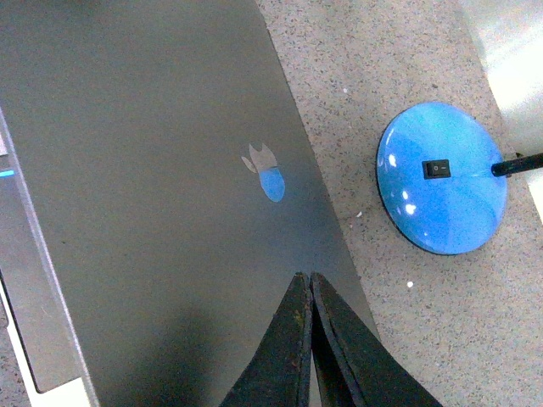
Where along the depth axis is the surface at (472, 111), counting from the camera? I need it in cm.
34.6 centimetres
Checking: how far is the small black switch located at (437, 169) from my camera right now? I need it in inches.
10.7 inches
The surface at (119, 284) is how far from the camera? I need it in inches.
3.7 inches
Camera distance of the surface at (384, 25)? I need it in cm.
32.7 centimetres
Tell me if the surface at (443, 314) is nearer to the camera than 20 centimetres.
No
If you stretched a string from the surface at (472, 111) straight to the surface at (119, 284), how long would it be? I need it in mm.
375 millimetres
